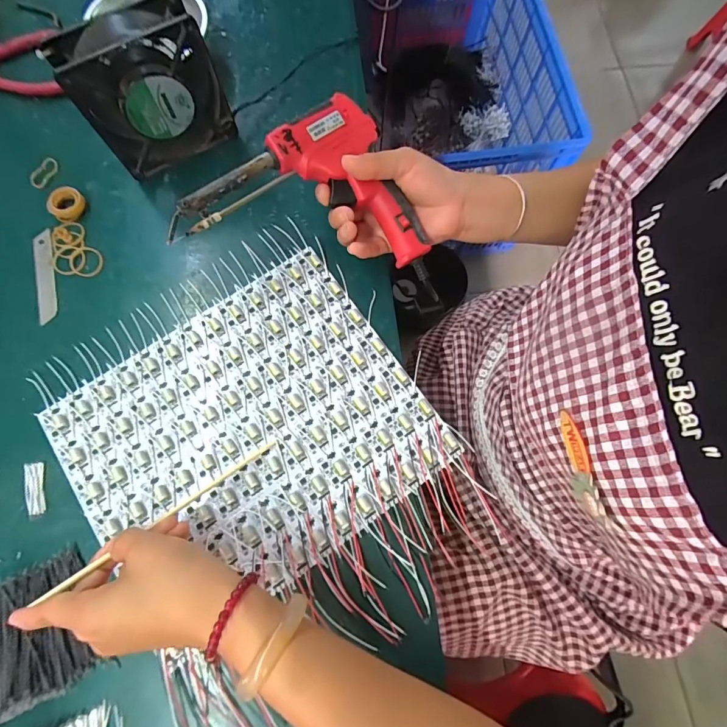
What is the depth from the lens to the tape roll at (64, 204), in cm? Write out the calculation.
Opposite edges: (46, 204), (87, 204)
True span parallel to the image plane ~ 4.1 cm
Span in the image = 87 - 46 = 41 px
Focal length ~ 400 px
Distance = focal length * true span / span in the image = 400 * 4.1 / 41 = 40.0 cm
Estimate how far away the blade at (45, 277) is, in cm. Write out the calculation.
Opposite edges: (41, 232), (49, 321)
True span parallel to the image plane ~ 8.8 cm
Span in the image = sqrt((49 - 41)**2 + (321 - 232)**2) = 89 px
Distance = focal length * true span / span in the image = 400 * 8.8 / 89 = 39.6 cm
